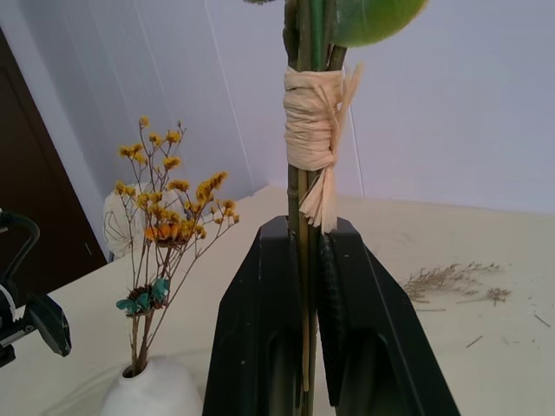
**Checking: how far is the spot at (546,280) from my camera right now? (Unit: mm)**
411 millimetres

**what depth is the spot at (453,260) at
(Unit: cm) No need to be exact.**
49 centimetres

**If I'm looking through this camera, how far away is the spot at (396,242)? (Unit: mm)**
574 millimetres

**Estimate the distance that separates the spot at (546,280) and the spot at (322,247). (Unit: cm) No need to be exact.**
47 centimetres

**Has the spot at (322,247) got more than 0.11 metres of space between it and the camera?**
nope

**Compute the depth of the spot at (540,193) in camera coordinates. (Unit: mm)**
557 millimetres

